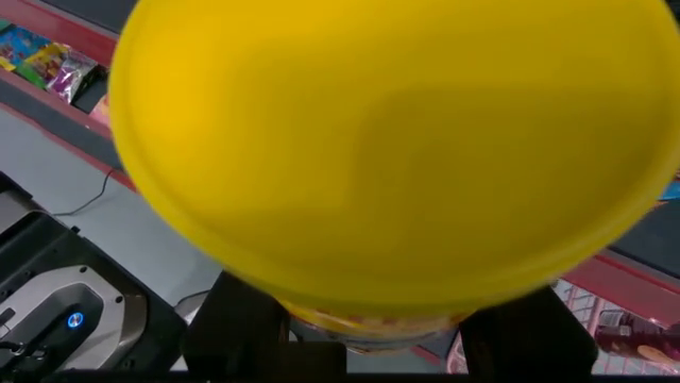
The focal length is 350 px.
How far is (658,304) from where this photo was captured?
0.254 metres

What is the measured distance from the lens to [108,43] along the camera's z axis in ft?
1.300

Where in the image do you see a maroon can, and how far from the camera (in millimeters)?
(639, 342), 450 millimeters

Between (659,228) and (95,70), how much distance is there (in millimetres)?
1175

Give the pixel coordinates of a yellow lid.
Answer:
(393,138)

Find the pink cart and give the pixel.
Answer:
(582, 305)

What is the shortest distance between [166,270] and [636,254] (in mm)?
1274

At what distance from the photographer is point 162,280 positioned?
1.198 metres

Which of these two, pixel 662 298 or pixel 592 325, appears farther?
pixel 592 325

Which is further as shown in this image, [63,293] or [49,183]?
[49,183]

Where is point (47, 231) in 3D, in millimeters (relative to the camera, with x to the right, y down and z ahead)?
(-343, 45, 410)

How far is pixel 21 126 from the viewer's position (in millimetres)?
1471

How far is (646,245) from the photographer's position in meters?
0.253

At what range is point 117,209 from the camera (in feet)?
4.267

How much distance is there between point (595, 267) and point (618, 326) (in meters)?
0.324

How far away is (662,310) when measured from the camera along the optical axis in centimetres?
25.5

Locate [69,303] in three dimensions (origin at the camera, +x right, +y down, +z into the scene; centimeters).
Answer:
(-29.3, 12.0, 37.9)

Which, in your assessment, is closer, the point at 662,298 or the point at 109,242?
the point at 662,298

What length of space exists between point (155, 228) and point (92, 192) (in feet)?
1.037

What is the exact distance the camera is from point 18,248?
0.392m
